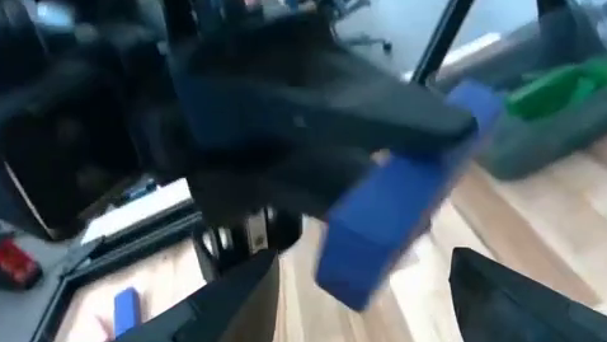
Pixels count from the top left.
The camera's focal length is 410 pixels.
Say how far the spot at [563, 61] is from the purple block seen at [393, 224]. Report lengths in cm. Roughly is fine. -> approximately 51 centimetres
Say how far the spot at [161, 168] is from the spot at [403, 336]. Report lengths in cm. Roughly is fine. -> approximately 25 centimetres
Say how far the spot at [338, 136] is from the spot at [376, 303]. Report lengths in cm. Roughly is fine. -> approximately 29 centimetres
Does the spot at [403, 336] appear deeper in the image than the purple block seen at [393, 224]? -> yep
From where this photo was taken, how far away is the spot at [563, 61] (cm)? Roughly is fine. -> approximately 47 centimetres
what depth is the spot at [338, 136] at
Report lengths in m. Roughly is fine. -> approximately 0.10 metres
